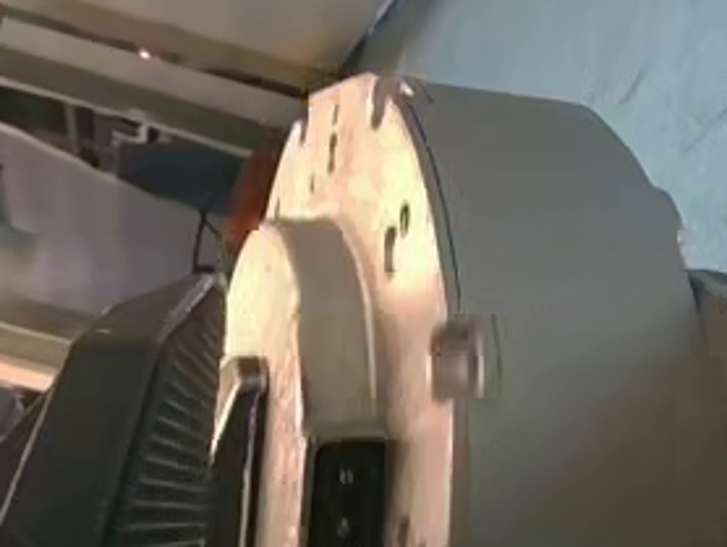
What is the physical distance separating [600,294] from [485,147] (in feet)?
0.065

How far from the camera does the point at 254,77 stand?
1.158m

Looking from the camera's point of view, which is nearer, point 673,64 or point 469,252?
point 469,252

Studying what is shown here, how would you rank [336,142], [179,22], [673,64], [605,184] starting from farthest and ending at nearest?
[179,22]
[673,64]
[336,142]
[605,184]

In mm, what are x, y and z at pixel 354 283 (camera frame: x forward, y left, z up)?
(110, 1, -1)

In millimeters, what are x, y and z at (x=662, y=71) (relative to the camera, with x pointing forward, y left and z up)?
(315, -92, 62)

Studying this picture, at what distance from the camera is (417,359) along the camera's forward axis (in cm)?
9.3

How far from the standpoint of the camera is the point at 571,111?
11.3 centimetres

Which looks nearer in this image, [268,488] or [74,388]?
[74,388]

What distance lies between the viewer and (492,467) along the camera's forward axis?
86 mm

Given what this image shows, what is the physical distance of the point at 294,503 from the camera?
10.2 centimetres

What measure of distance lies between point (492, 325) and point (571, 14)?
1.173 feet

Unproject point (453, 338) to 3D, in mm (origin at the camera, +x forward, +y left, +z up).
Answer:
(89, -8, -5)

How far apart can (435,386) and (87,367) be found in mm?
29

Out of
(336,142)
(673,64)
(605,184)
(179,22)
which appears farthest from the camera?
(179,22)

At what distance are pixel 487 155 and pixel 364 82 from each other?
0.071ft

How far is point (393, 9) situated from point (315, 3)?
103 mm

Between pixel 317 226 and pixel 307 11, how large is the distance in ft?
3.022

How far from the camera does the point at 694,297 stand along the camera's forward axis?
9.9 centimetres

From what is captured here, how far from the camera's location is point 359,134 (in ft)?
0.386

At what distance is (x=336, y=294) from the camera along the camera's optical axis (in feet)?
0.355

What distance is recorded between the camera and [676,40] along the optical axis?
312 mm

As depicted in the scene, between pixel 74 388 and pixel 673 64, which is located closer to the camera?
pixel 74 388
